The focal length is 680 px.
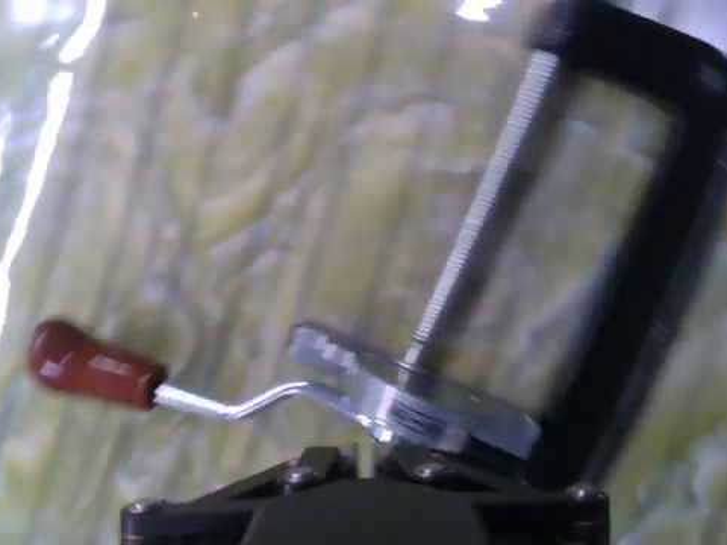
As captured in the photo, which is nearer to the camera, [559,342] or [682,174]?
[682,174]

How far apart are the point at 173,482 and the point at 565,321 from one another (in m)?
0.267

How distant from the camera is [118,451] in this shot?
0.447m

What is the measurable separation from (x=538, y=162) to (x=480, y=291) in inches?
3.28

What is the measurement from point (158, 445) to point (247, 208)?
6.44 inches

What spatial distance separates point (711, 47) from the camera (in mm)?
375

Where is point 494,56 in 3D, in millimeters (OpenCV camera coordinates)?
(77, -127, 401)

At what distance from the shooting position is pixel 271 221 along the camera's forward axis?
0.423 m

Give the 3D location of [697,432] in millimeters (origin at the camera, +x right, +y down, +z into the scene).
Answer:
(198, 95, 404)

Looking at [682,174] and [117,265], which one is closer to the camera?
[682,174]

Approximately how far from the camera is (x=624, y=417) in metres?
0.400

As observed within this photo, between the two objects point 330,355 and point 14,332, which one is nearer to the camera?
point 330,355

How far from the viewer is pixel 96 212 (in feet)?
1.420

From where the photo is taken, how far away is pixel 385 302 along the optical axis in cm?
42.0

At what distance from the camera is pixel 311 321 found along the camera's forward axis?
1.394 ft

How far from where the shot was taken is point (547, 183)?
40.2cm

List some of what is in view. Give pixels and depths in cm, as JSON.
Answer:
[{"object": "lever", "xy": [184, 398], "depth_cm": 40.0}, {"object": "red-brown knob", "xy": [87, 365], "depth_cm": 38.7}]

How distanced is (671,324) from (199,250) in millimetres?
287
